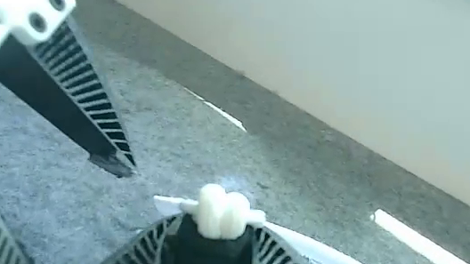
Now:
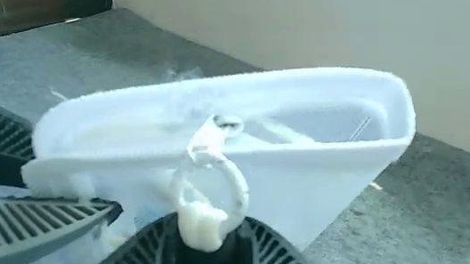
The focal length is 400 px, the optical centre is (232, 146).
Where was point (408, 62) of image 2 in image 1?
[322, 57]
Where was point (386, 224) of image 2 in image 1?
[286, 198]
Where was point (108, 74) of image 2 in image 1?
hidden
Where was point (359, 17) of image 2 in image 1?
[285, 8]
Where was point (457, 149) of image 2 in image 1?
[353, 139]
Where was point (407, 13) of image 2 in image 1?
[326, 13]
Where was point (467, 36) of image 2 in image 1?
[373, 41]
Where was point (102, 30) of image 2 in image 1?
out of view
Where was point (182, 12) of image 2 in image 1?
out of view
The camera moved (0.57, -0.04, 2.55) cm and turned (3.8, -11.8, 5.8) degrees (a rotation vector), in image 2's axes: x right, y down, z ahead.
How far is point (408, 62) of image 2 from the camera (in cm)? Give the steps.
Match in image 1: (322, 57)
Lens distortion: small
With the camera's turn undone = (322, 57) rotated by (-3.8, 11.8, -5.8) degrees = (403, 66)
Shift in x = 403 - 408 = -5 px, too small to triangulate
Depth: about 48.0 cm
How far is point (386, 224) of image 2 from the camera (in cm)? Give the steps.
Match in image 1: (286, 198)
Lens distortion: small
With the camera's turn undone = (286, 198) rotated by (-3.8, 11.8, -5.8) degrees = (381, 218)
Shift in y = 218 - 224 = -6 px, too small to triangulate
Depth: about 37.0 cm
